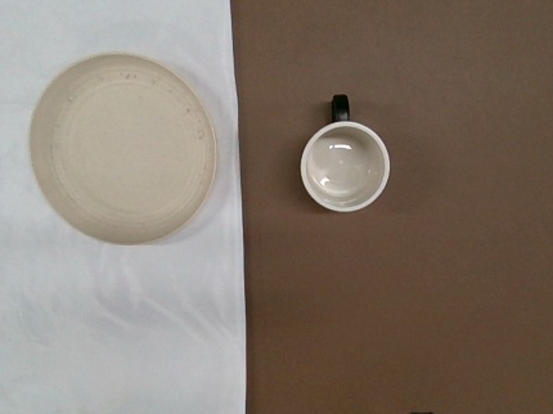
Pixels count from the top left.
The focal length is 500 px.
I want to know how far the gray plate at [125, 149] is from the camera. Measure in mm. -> 611 millimetres
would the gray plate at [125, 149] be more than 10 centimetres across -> yes
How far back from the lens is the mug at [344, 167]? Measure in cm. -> 60.5 centimetres
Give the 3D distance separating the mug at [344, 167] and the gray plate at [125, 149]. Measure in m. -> 0.269 metres
